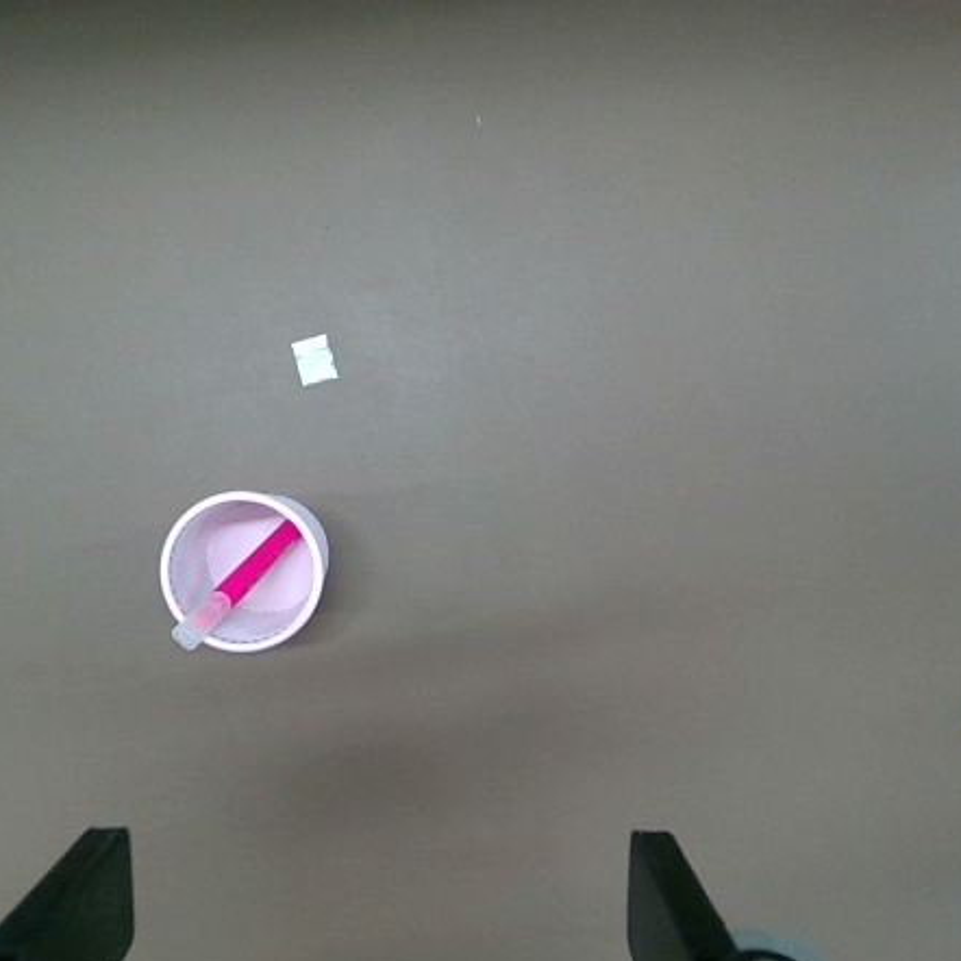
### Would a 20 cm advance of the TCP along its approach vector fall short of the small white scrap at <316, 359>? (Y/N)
Y

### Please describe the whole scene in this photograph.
A plain grey surface is seen from above, with a round, pale container holding a bright pink pen or marker on the left side. A small white square piece lies above the container. Two dark gripper fingers appear at the bottom edge, and part of a pale blue-grey object is visible near the bottom right.

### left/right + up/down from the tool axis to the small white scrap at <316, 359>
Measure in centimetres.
left by 7.0 / up by 14.0

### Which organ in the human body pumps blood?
The heart.

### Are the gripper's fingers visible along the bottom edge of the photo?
Yes, they are.

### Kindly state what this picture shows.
The picture shows a gripper's view of a grey surface bearing a pale round holder with a pink pen-like item inside and a small white scrap nearby.

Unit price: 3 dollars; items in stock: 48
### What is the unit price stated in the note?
The stated unit price is 3 dollars.

